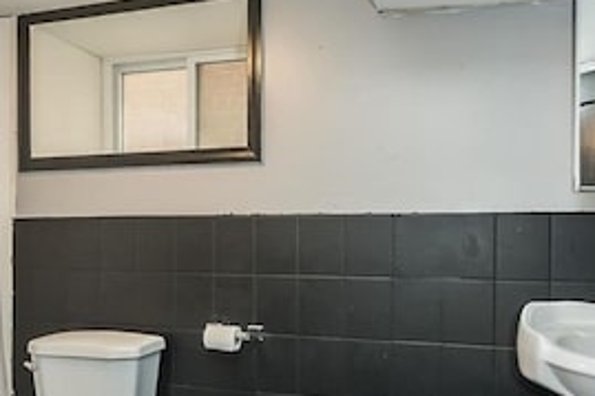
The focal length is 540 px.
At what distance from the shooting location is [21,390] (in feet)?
6.60

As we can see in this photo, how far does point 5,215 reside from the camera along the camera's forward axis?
2.09 m

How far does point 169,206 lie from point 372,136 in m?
0.76

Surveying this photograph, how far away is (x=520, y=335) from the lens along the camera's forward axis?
1.34m

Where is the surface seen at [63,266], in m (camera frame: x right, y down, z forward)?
(-0.89, 0.27, 2.03)

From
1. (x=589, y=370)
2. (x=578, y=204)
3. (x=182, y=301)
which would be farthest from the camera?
(x=182, y=301)

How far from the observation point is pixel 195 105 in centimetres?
218

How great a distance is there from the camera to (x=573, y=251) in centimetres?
156

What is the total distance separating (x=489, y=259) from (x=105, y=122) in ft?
5.24

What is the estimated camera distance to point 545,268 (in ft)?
5.16

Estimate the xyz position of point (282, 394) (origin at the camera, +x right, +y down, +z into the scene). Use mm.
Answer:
(-53, 657, 1749)

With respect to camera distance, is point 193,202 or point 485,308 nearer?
point 485,308

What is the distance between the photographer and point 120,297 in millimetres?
1942

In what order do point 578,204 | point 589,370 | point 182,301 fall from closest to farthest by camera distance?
point 589,370 < point 578,204 < point 182,301

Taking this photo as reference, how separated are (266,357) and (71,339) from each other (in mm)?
638

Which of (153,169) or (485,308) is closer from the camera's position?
(485,308)

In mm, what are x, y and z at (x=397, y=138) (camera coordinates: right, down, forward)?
(309, -179, 1741)

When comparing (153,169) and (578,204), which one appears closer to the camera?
(578,204)

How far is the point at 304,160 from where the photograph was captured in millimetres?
1820

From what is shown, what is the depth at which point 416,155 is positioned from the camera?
1.72 m

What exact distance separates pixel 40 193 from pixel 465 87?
1.60m

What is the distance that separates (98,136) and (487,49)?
4.92 ft

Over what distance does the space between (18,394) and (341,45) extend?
5.76 ft
